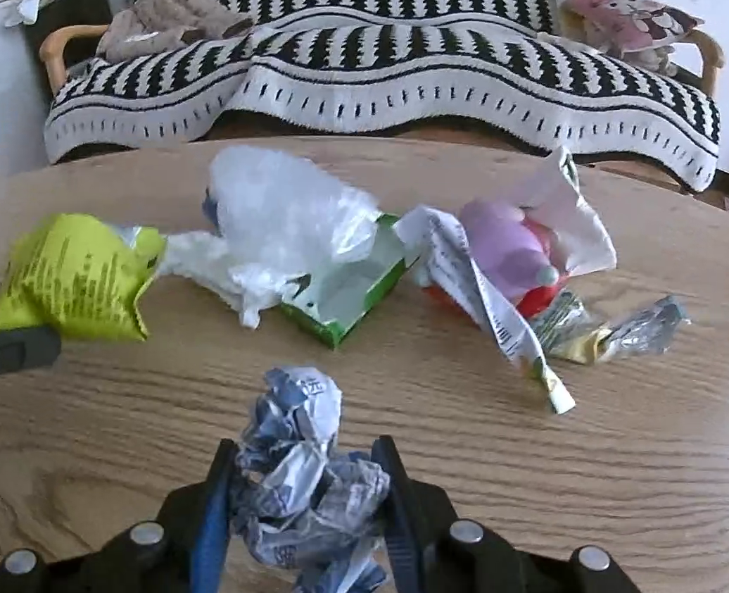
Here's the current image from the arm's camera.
### What is the distance between the camera and the round wooden tabletop at x=656, y=520 (cm)? Digits only.
13.2

### Which sits closer to the camera, the spot at pixel x=491, y=331 or the crumpled blue-and-white paper wad at x=305, y=485, in this frame?
crumpled blue-and-white paper wad at x=305, y=485

### Where along the depth axis is the spot at pixel x=324, y=159, counting from the camera (cm)? Digits only.
36.6

### How far off is the spot at pixel x=552, y=90 from whoever took this picture (cm)? Digits only.
73.4

### Does the spot at pixel x=34, y=248 lie beyond 20 cm of the camera? Yes or no?
No.

### At what distance from the camera does the spot at pixel x=279, y=455 appear (cm)? Digits only.
10.0

### Find the distance between the spot at pixel x=121, y=260 and the camera. Answer in cm. Digits only.
16.0

